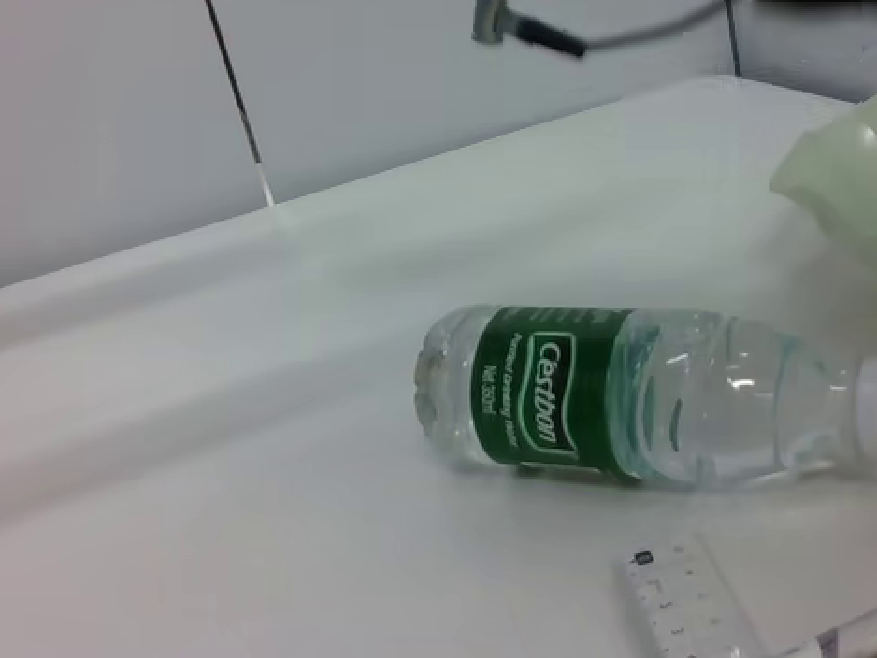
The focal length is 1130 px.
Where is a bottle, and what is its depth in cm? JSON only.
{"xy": [655, 393], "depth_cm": 37.5}
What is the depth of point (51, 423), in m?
0.56
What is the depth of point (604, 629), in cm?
33.7
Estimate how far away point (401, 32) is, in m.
0.86
